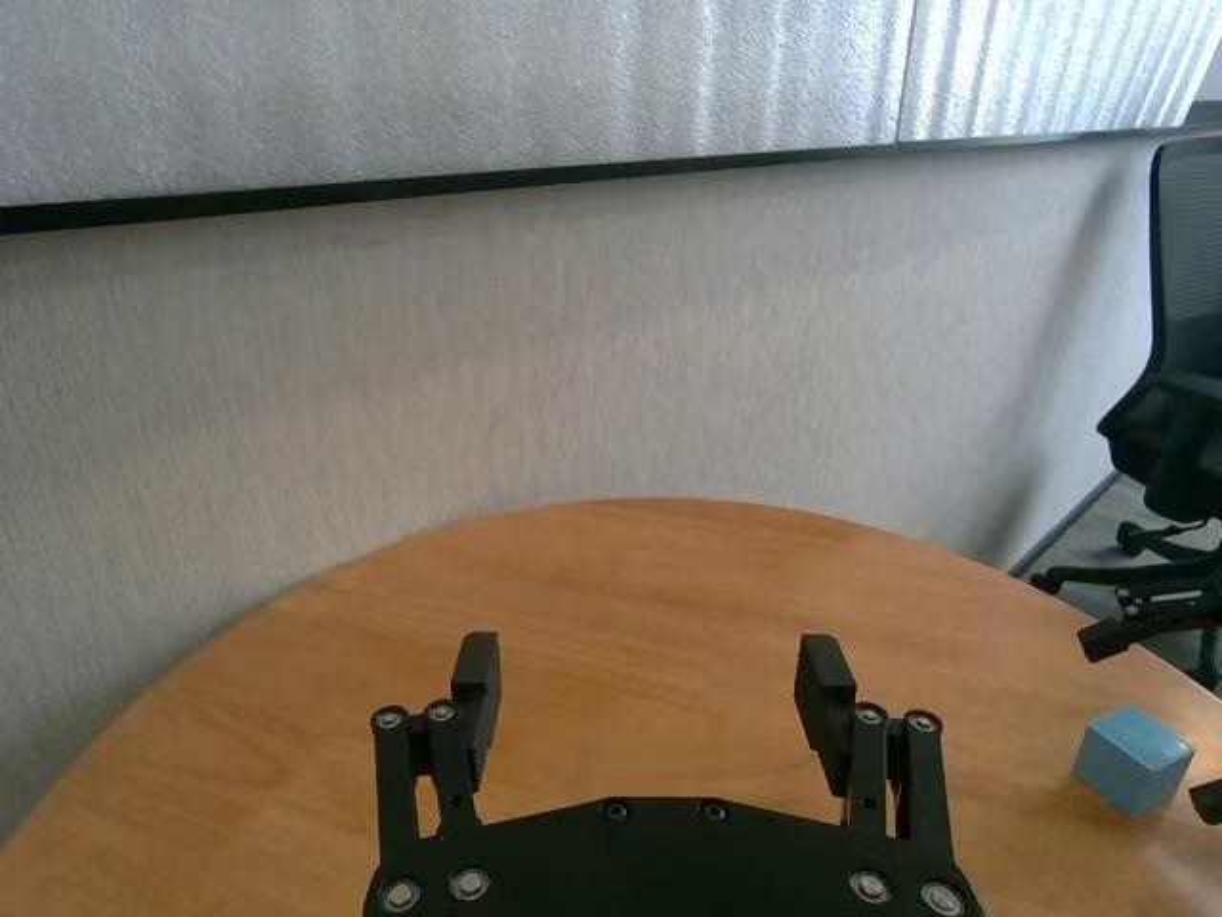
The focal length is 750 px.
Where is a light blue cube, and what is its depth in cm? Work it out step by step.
Pixel: (1131, 759)
Opposite edges: (1106, 796), (1158, 723)
Apparent span = sqrt((1158 - 1106)**2 + (796 - 723)**2) = 90 px
Real span ~ 4.1 cm
Distance = focal length * real span / apparent span = 750 * 4.1 / 90 = 34.2 cm
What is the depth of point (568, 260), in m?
0.571
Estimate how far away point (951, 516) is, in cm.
136.8
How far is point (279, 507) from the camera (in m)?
0.477
